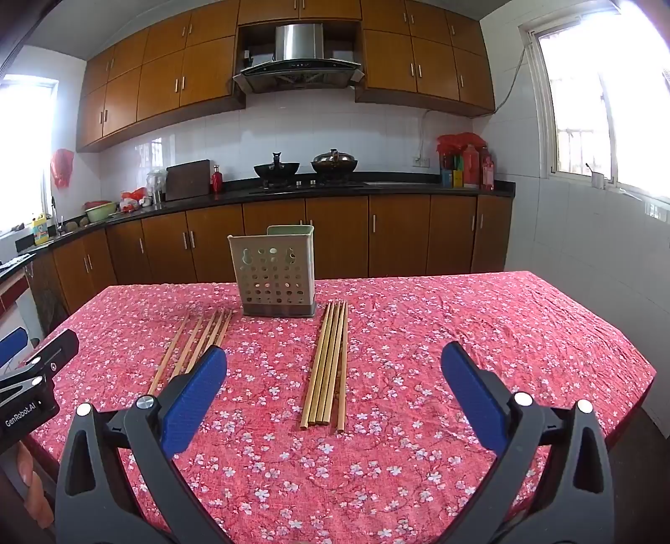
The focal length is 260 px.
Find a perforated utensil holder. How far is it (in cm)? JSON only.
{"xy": [273, 265], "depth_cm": 38.2}
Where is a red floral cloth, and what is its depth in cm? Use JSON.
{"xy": [408, 463], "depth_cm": 17.4}
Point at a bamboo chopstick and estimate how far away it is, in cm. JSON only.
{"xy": [329, 309], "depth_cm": 43.6}
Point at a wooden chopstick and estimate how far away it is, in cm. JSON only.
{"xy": [182, 357], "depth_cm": 30.1}
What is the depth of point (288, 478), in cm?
16.4
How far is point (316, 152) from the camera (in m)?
1.823
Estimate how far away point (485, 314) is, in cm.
40.1
